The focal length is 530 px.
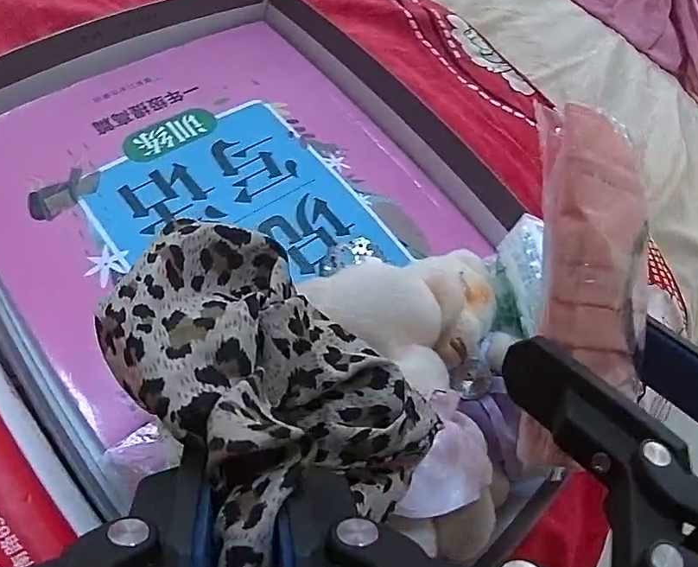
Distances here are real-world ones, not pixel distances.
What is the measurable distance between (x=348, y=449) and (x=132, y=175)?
167 mm

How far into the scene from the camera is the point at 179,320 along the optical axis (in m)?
0.11

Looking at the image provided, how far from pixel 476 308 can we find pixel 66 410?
158 millimetres

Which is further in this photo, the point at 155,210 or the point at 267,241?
the point at 155,210

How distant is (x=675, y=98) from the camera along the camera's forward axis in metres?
0.49

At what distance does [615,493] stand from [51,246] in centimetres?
21.4

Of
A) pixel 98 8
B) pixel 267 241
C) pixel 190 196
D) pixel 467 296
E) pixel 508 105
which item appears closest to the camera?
pixel 267 241

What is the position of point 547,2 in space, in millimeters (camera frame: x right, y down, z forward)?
(227, -298, 489)

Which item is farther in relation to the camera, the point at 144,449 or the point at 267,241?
the point at 144,449

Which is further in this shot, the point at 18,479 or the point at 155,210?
the point at 155,210

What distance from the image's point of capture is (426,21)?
349mm

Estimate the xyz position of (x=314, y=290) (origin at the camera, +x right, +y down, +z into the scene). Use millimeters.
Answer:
(-11, 2, 175)

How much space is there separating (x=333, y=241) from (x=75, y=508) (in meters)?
0.17

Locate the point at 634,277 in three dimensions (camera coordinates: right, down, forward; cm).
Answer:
(7.8, -0.2, 12.9)

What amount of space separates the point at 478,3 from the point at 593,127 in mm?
361

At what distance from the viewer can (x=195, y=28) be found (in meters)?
0.27

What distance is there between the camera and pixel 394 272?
18.5 centimetres

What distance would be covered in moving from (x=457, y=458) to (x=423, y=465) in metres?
0.01

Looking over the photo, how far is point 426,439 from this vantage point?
0.418ft

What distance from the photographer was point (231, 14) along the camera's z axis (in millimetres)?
285

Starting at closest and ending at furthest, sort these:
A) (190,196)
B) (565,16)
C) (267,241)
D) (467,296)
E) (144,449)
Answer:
1. (267,241)
2. (144,449)
3. (467,296)
4. (190,196)
5. (565,16)

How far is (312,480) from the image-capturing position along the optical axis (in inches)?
3.79

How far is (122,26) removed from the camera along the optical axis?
0.24 metres
